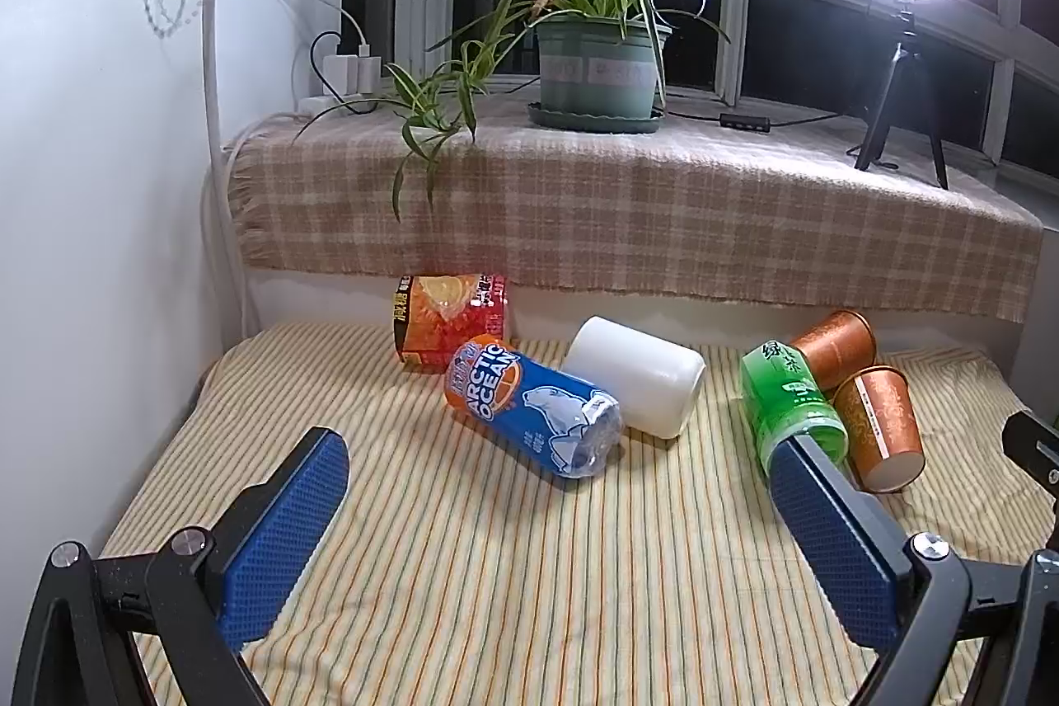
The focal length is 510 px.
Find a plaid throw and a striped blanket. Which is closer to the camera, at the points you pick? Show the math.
Plaid throw: pixel (706, 210), depth ~ 44.0 cm
Striped blanket: pixel (642, 620), depth ~ 24.6 cm
Depths: 24.6 < 44.0
Closer to the camera: striped blanket
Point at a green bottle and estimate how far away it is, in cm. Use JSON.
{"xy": [784, 401], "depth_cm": 34.3}
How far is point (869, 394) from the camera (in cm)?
34.7
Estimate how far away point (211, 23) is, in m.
0.379
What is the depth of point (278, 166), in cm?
44.4
